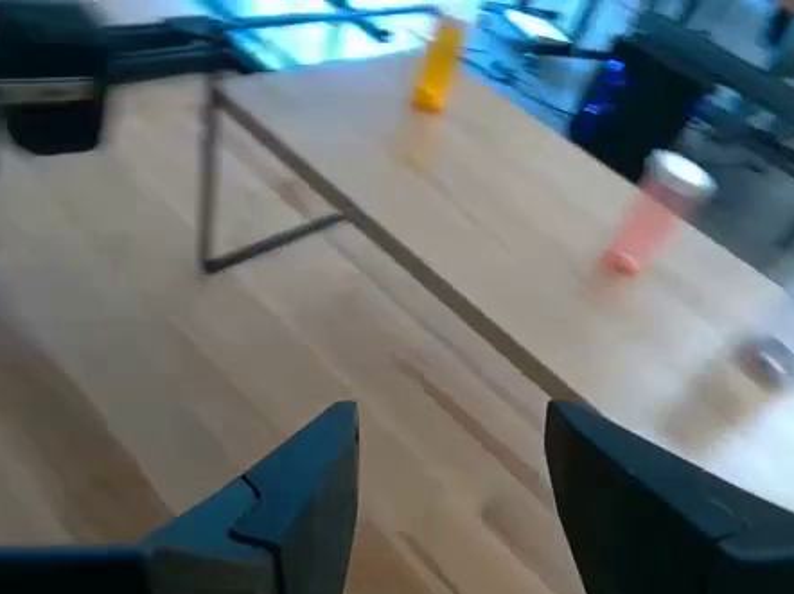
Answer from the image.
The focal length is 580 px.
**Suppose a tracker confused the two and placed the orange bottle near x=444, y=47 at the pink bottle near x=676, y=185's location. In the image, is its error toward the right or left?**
Right

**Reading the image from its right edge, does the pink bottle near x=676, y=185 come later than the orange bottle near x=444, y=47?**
No

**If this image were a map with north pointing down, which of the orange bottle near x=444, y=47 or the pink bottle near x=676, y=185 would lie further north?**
The pink bottle

